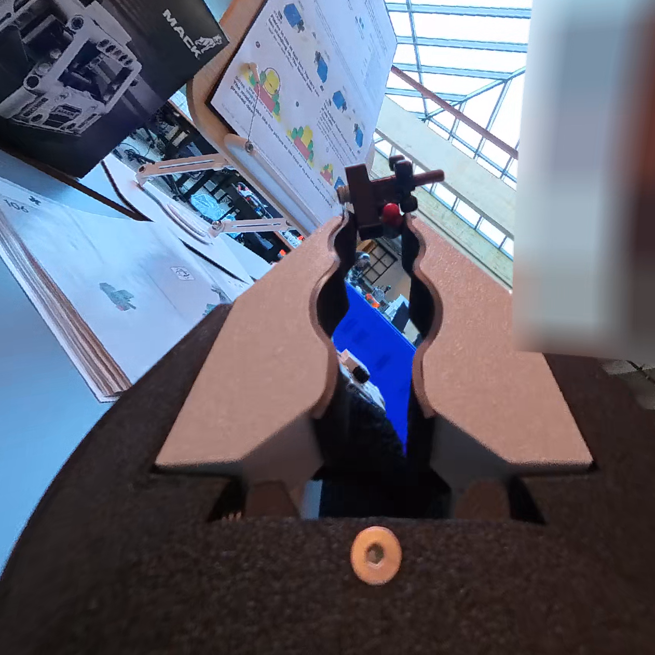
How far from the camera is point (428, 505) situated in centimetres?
12.5

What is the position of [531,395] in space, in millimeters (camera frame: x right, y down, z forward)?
(37, 12, 73)

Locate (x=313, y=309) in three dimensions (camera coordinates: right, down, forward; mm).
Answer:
(-3, -5, 95)

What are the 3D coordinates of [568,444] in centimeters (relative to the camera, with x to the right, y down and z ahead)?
(3.8, 1.8, 6.6)

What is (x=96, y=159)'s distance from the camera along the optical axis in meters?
0.394

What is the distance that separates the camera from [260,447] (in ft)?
0.233

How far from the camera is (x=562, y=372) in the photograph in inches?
2.99

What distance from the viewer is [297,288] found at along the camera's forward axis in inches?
3.99

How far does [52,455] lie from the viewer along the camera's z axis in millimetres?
164

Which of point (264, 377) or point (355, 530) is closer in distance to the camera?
point (355, 530)

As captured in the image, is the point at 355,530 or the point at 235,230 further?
the point at 235,230

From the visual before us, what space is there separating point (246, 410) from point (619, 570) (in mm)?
57

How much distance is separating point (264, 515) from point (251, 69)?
1.586 feet

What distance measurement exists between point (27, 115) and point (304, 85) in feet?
1.008

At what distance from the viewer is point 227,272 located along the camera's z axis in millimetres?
574

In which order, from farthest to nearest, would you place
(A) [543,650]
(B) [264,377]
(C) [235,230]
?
(C) [235,230], (B) [264,377], (A) [543,650]

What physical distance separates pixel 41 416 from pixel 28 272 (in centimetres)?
9.6

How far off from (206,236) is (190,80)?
9.30 inches

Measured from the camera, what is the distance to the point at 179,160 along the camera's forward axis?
0.507m

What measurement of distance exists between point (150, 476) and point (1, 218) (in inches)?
9.69

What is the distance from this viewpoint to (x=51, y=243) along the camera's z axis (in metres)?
0.265

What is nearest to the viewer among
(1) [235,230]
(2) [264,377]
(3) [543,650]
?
(3) [543,650]
